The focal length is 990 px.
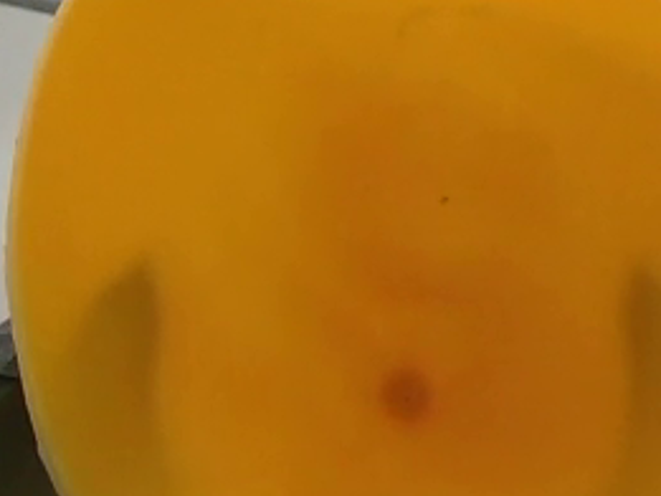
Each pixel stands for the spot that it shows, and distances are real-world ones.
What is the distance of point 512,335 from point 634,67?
4.4 centimetres

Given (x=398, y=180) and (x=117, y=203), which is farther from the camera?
(x=398, y=180)

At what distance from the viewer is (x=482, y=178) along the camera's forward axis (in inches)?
5.41

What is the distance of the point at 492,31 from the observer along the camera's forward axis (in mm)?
123

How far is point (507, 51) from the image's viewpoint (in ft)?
0.406

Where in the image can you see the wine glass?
(386,266)

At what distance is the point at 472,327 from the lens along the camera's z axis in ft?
0.466

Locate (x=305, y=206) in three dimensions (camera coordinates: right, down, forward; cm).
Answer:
(-0.3, -0.6, 14.0)

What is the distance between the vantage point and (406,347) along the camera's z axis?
143 millimetres

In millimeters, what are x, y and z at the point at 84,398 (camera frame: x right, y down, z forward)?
(-24, 15, 101)

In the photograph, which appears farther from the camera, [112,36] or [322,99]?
[322,99]

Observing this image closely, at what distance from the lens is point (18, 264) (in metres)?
0.098

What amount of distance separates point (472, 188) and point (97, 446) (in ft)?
0.209

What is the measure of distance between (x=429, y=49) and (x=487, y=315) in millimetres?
39

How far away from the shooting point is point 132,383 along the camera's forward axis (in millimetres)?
112

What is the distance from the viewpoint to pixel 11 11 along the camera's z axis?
37.6 centimetres

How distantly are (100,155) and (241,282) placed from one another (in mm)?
30
